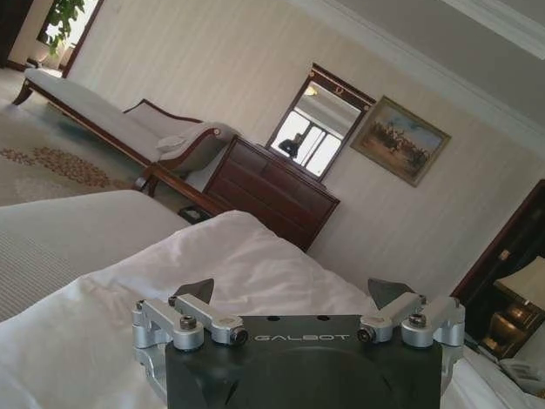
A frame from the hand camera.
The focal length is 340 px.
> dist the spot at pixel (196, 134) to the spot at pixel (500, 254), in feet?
about 10.1 feet
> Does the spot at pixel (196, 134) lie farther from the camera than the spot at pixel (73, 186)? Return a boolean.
true
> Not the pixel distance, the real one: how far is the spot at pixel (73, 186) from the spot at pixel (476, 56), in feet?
about 10.7 feet
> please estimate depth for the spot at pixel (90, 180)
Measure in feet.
about 8.4 feet
